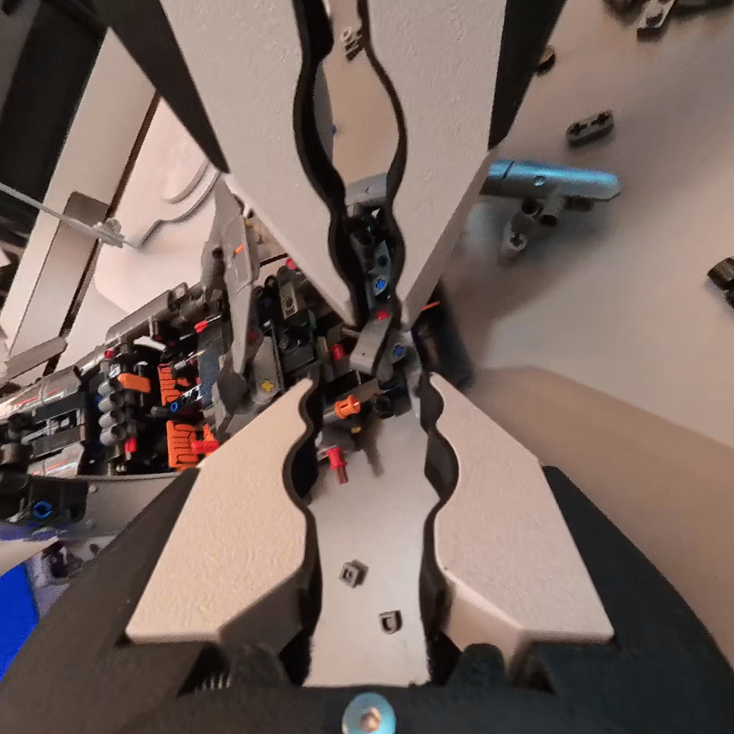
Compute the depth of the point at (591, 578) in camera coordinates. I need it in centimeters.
around 6.5 centimetres
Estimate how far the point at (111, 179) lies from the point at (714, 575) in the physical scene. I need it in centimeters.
around 48.8 centimetres
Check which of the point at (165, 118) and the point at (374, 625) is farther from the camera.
the point at (165, 118)
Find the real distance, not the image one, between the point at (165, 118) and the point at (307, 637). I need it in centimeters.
around 38.3 centimetres
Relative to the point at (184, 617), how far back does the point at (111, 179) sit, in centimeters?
around 34.9 centimetres
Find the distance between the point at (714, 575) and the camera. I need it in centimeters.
around 11.4 centimetres
